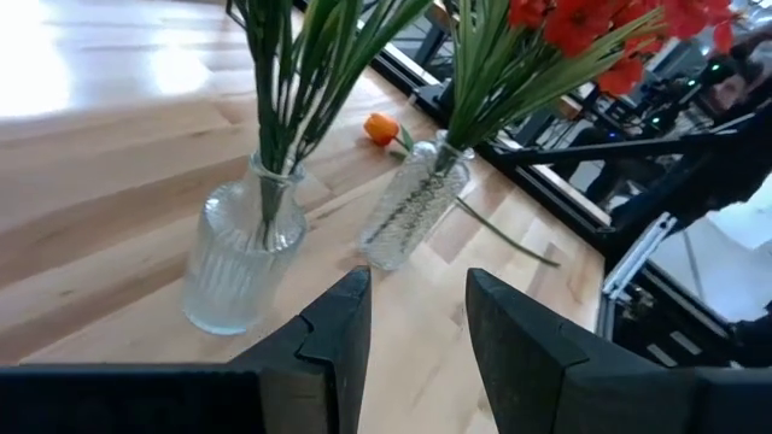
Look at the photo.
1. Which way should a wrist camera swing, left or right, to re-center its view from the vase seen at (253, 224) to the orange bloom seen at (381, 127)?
right
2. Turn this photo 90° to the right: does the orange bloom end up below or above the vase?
below
